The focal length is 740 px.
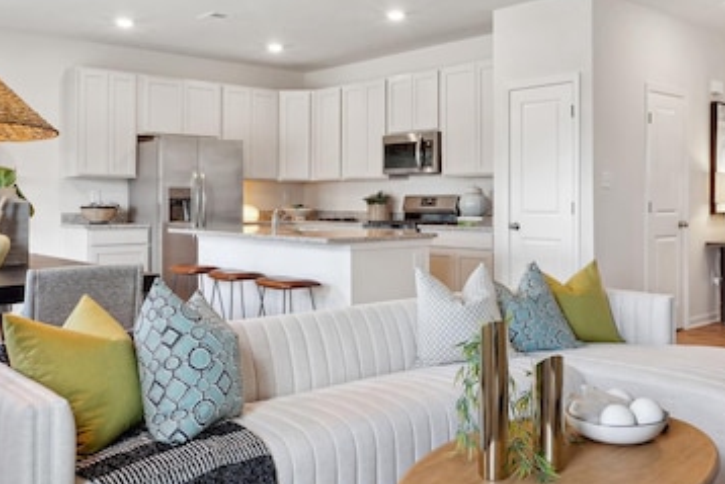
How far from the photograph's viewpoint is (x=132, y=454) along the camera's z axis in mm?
2106

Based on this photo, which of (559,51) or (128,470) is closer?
(128,470)

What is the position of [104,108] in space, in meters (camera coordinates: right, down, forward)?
(-2.43, -1.27, 7.08)

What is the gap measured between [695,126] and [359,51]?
343 cm

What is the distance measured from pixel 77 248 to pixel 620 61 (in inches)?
198

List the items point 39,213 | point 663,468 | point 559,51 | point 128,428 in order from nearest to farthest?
point 663,468 → point 128,428 → point 559,51 → point 39,213

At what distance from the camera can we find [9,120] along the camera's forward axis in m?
2.38

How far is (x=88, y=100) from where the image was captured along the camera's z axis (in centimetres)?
698

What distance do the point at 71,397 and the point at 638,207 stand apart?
4.73 meters

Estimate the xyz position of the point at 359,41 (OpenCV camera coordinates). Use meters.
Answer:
(-0.03, -2.00, 7.27)

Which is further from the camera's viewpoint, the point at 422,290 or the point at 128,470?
the point at 422,290

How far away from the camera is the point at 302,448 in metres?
2.25

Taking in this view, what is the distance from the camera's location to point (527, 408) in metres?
2.18

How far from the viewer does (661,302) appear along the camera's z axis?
3.59 meters

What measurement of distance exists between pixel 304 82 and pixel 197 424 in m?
7.23

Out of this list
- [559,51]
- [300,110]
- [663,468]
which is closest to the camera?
[663,468]

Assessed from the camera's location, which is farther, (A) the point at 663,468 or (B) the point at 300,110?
(B) the point at 300,110

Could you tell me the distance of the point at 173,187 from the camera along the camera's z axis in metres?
7.09

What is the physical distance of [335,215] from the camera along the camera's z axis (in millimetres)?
8640

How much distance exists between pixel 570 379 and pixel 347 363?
93 cm

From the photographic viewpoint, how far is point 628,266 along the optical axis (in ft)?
18.7

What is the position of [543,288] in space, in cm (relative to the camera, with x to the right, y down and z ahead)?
(87, 22, 353)

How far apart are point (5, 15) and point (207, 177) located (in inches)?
88.1
